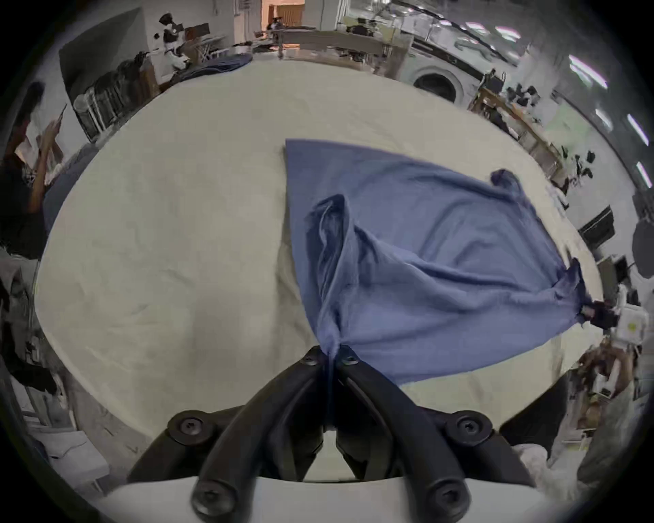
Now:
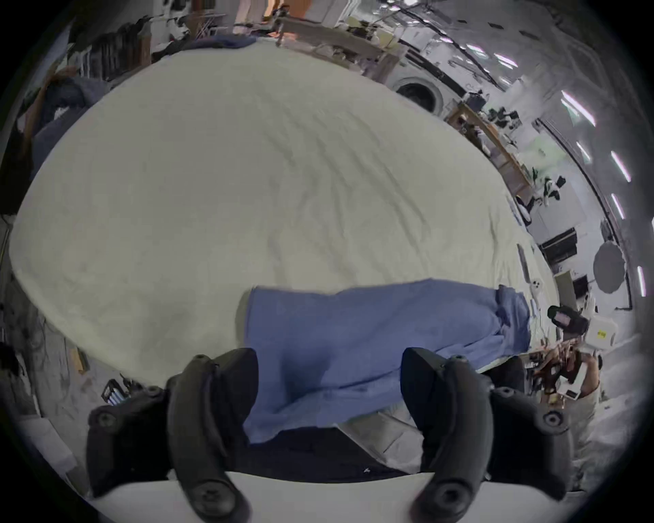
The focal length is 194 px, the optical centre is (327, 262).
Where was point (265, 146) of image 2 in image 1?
[270, 184]
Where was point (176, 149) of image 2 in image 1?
[171, 203]
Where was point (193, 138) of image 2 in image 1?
[188, 187]
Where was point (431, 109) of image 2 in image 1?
[452, 99]
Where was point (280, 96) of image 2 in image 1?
[285, 114]
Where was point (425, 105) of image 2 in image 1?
[445, 95]
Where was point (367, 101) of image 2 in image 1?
[386, 103]
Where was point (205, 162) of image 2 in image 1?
[202, 217]
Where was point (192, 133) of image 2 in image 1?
[187, 180]
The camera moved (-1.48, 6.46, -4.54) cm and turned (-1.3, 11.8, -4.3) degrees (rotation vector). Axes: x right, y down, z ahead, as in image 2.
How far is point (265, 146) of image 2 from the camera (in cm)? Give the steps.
Same point in image 1: (270, 184)
Lens distortion: too large to triangulate
Depth ≈ 24.7 cm
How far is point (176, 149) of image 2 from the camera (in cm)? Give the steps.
Same point in image 1: (171, 203)
Lens distortion: too large to triangulate
Depth ≈ 18.9 cm
